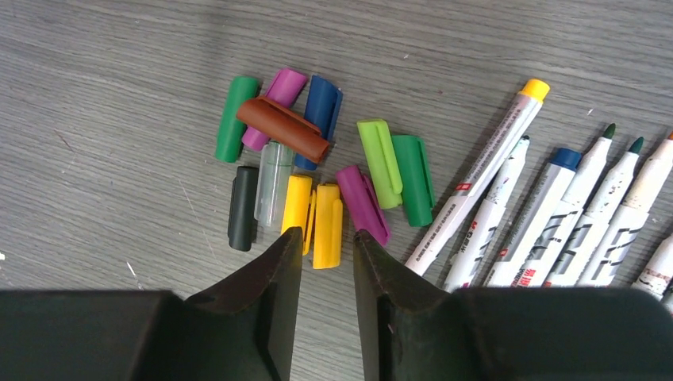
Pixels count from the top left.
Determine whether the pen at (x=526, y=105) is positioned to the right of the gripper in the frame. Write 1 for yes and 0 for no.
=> 1
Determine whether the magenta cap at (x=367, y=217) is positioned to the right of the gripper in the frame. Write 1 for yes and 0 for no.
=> 1
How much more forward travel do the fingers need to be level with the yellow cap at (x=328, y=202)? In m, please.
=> about 0.018 m
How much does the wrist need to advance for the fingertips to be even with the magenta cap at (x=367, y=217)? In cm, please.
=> about 1.1 cm
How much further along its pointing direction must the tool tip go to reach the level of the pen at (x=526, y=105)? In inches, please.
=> about 1.3 in
